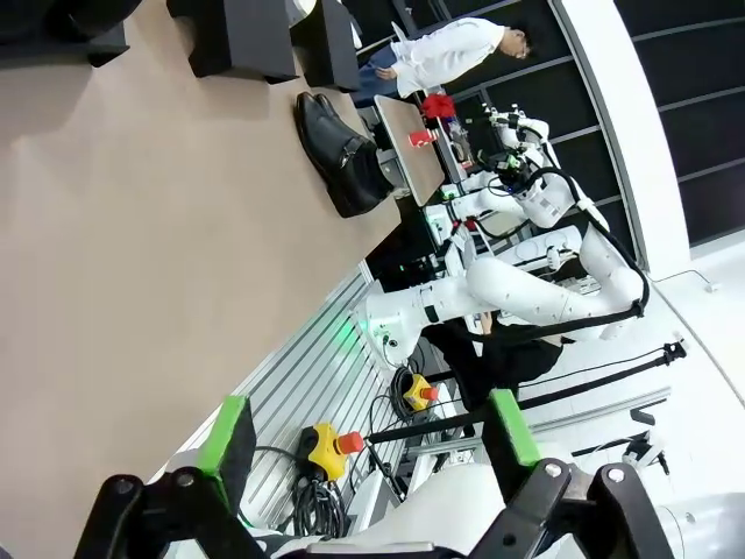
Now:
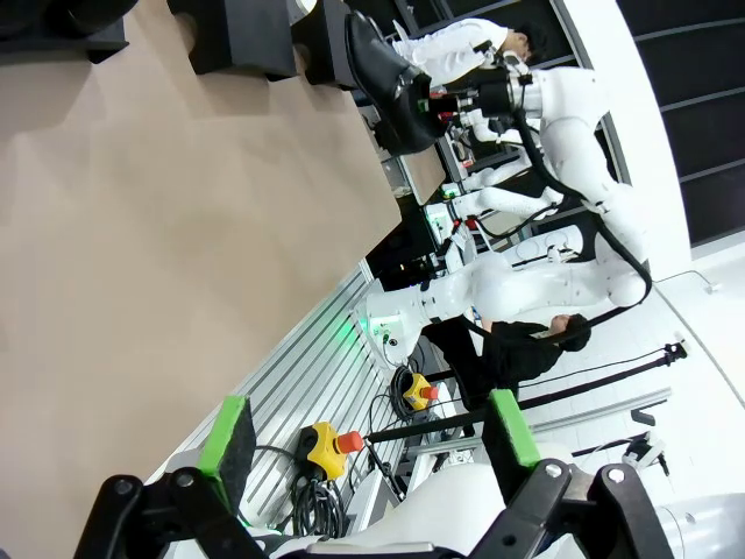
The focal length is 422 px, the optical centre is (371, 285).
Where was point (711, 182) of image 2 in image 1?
[709, 181]
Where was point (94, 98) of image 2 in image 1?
[95, 102]
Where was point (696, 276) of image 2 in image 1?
[695, 275]
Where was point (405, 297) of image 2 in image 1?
[405, 298]
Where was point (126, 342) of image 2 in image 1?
[128, 345]
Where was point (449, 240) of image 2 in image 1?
[449, 241]
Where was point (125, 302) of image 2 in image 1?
[127, 304]
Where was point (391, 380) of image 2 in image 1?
[391, 381]
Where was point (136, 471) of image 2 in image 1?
[137, 471]
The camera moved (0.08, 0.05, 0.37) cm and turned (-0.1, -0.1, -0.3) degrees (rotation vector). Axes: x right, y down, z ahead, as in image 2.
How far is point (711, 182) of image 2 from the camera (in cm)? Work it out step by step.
Match in image 1: (709, 181)
Lens distortion: too large to triangulate
Depth by eye ≈ 312.3 cm
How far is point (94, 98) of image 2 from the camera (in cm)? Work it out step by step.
Match in image 1: (95, 102)
Lens distortion: too large to triangulate
Depth by eye ≈ 33.9 cm
